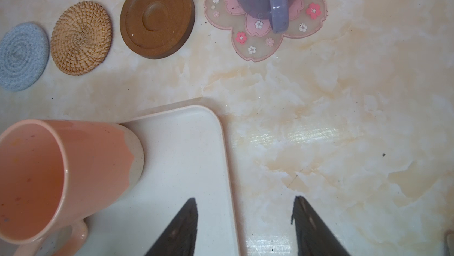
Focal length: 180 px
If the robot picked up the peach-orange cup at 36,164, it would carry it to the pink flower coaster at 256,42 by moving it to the right in the frame.
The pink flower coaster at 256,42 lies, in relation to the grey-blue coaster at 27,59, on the right side of it in the image.
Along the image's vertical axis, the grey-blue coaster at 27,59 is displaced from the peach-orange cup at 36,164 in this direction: up.
